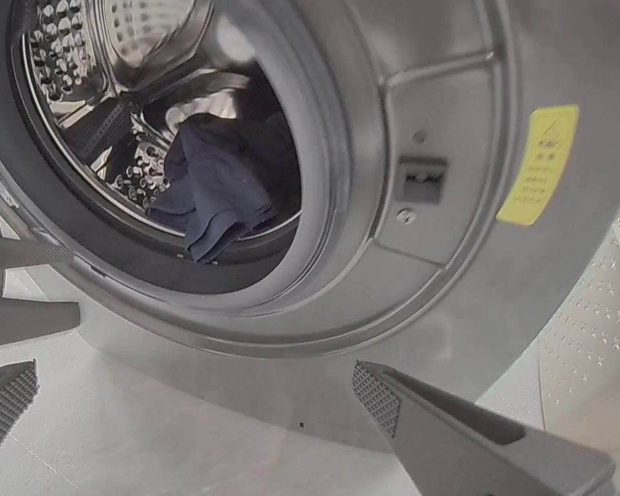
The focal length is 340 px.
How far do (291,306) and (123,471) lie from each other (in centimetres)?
45.4

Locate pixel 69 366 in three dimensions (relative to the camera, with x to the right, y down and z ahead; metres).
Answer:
(-0.459, 0.262, 0.557)

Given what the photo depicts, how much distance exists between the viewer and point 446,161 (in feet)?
0.481

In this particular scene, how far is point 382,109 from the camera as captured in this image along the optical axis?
137mm

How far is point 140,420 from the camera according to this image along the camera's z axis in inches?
19.79

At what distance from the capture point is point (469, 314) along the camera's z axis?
208 mm

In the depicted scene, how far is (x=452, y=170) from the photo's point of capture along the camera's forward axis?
0.148 metres

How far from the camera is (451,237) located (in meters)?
0.173

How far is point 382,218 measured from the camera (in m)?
0.178

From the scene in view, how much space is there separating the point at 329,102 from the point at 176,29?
0.370m

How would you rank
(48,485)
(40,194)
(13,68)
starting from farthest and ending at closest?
1. (48,485)
2. (40,194)
3. (13,68)

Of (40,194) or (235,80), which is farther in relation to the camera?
(235,80)

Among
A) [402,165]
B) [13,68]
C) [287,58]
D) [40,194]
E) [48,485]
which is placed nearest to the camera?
[287,58]

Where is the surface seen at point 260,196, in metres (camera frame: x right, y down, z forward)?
(-0.045, -0.048, 0.316)

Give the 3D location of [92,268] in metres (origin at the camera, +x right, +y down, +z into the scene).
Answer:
(-0.232, 0.029, 0.318)

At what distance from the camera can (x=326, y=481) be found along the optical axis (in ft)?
1.503

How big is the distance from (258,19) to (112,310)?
1.241 ft

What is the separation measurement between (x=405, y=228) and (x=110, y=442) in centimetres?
57.8

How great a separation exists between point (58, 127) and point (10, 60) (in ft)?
0.341

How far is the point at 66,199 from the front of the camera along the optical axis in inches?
11.33

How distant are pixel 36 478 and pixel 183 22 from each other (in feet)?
2.537

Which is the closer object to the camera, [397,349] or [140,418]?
[397,349]

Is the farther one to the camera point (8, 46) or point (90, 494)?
point (90, 494)
